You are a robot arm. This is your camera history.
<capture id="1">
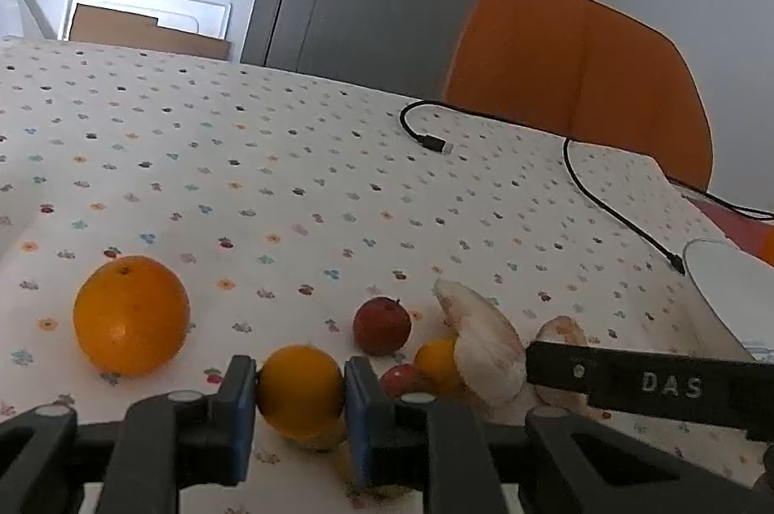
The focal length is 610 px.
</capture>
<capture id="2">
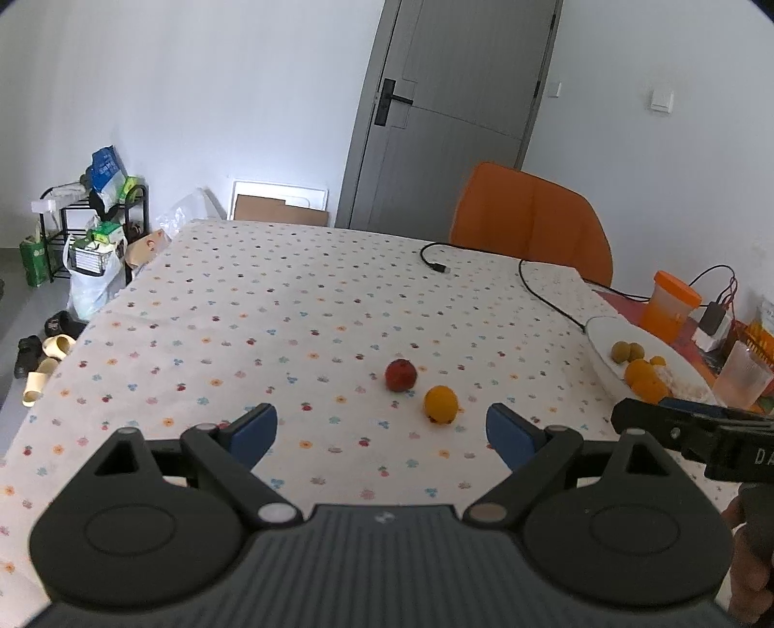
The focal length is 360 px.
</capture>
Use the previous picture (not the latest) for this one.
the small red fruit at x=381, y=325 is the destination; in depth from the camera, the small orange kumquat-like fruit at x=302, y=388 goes farther
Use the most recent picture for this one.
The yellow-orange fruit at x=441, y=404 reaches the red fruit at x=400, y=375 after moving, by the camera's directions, 28 mm to the left, 18 mm up and 20 mm forward.
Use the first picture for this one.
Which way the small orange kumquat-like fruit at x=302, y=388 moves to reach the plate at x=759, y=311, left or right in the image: right.
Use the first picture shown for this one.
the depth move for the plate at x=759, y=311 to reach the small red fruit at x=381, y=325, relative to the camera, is closer
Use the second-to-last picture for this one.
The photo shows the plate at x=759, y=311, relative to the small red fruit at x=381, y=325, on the right.
